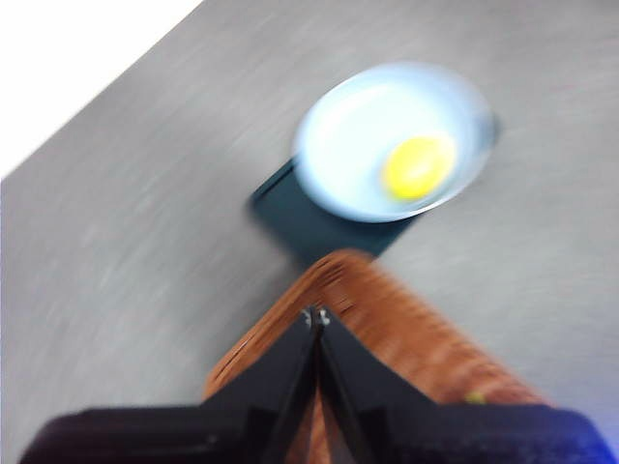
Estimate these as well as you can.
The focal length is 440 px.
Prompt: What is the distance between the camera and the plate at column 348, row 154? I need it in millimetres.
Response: 528mm

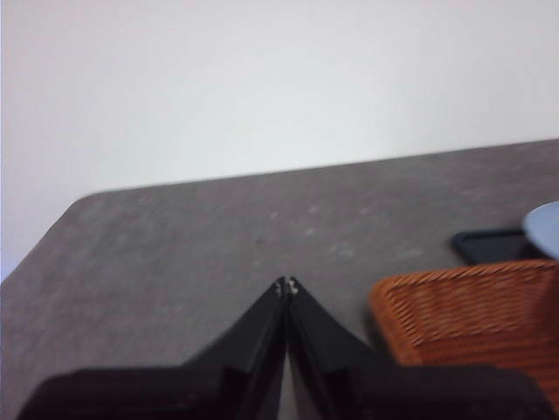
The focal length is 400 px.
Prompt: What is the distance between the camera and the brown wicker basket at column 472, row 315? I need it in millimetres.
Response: 371mm

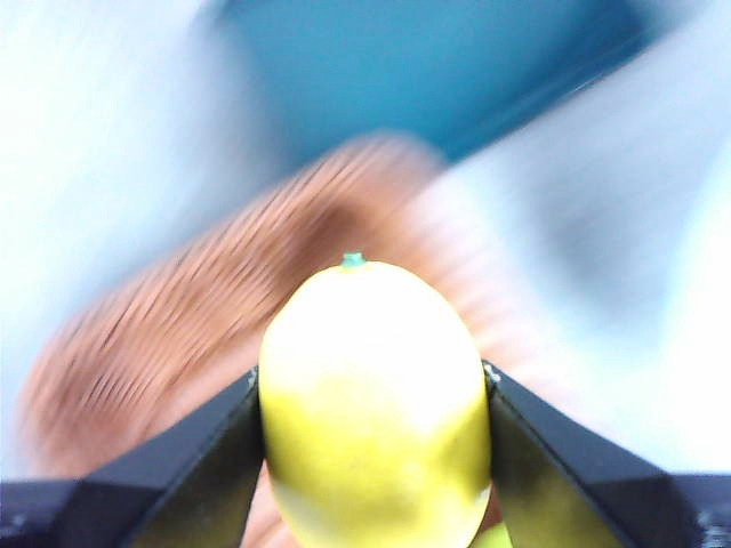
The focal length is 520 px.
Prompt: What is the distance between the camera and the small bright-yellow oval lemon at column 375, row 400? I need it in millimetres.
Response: 97mm

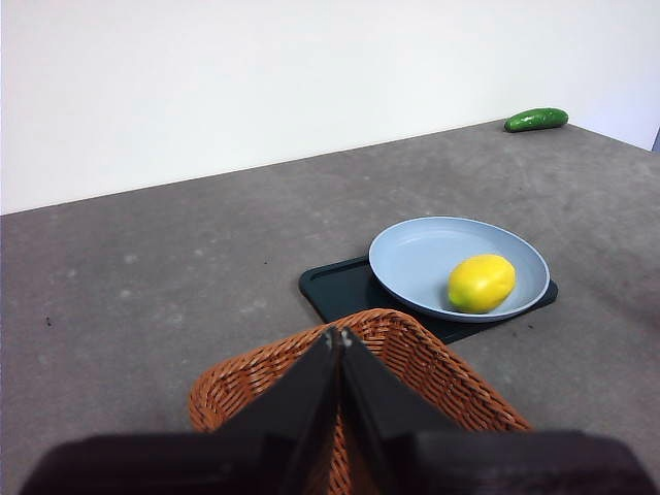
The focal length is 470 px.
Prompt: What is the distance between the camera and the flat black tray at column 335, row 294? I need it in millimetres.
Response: 531mm

